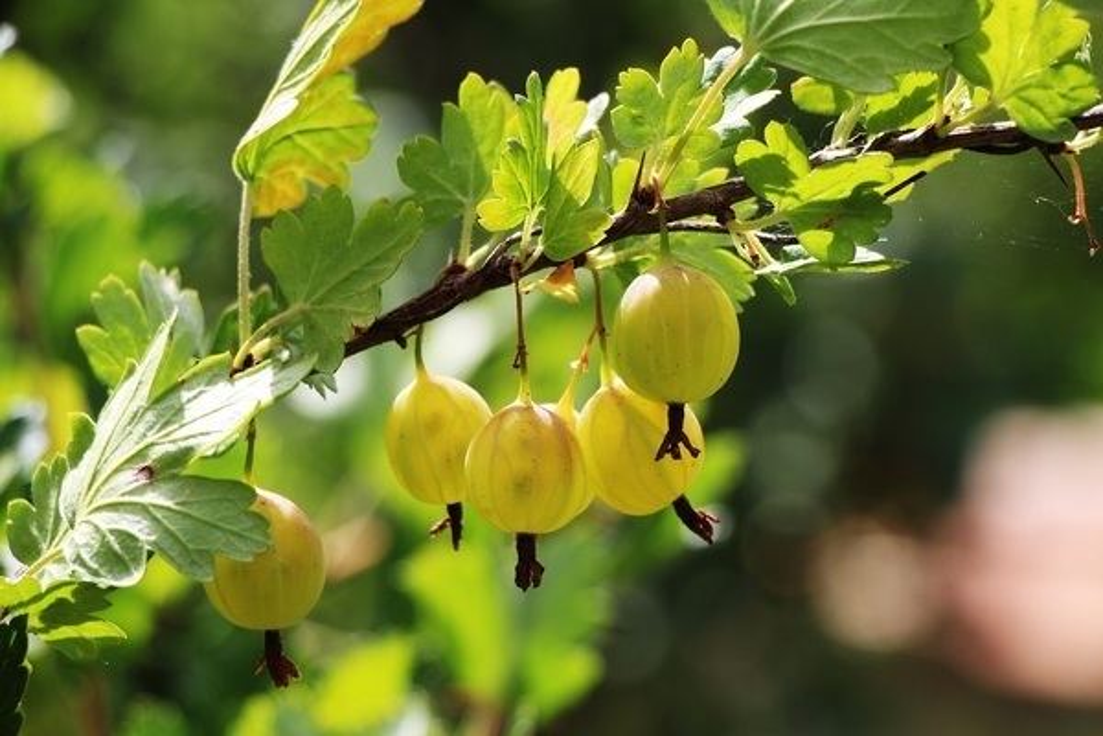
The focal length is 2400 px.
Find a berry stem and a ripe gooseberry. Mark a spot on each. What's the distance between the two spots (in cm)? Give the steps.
Berry stem: at (521, 343), depth ≈ 29.6 cm
Ripe gooseberry: at (675, 341), depth ≈ 28.1 cm
Difference in the image plane ≈ 1.8 cm
Depth difference = 29.6 - 28.1 = 1.5 cm
Distance = √(difference in the image plane² + depth difference²) = √(1.8² + 1.5²) = 2.3 cm
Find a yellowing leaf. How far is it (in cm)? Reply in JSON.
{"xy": [311, 146], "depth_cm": 31.5}
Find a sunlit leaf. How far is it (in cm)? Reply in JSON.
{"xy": [337, 265], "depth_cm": 29.3}
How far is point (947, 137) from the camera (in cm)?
28.7
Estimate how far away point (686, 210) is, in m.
0.295
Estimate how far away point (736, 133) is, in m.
0.295
